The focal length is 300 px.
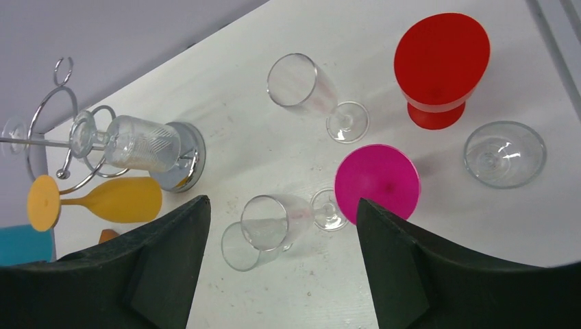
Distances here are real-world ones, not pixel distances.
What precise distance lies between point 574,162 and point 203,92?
594 millimetres

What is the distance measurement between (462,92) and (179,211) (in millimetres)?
258

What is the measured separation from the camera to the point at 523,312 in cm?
5.0

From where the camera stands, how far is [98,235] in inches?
28.12

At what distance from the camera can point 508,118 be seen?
38.2 centimetres

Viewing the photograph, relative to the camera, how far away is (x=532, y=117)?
14.61 inches

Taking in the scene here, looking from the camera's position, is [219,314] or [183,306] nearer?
[183,306]

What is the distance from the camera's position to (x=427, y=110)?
0.949ft

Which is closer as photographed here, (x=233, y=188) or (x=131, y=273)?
(x=131, y=273)

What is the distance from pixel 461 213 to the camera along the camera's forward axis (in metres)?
0.396

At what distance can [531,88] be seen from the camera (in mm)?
374

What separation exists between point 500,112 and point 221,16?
1.664ft

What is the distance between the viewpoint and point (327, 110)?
1.133 feet

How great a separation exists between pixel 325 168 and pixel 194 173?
26.6 cm

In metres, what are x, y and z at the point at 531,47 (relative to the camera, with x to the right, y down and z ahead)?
(0.313, -0.150, 0.378)

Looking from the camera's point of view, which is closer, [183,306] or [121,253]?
[121,253]

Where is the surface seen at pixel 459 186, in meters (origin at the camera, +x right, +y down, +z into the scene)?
(0.232, 0.031, 0.400)

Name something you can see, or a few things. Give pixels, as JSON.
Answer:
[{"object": "pink glass", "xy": [377, 184]}]
